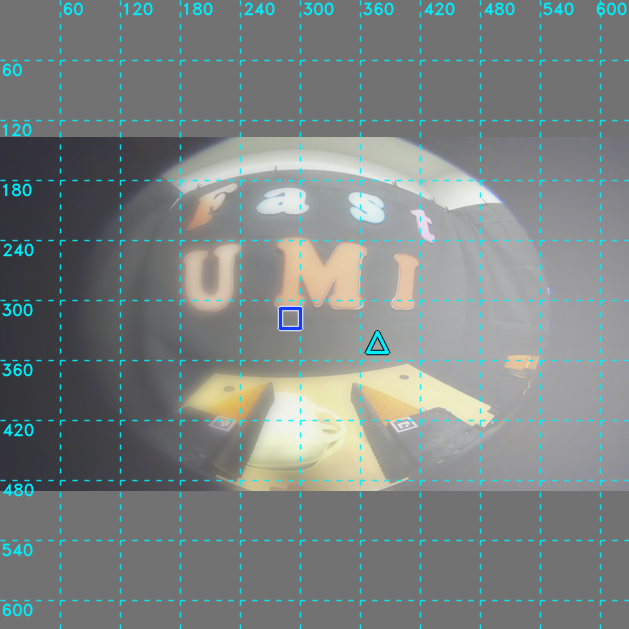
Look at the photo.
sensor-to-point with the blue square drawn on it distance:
67cm
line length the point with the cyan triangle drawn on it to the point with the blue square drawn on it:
48cm
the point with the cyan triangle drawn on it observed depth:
77cm
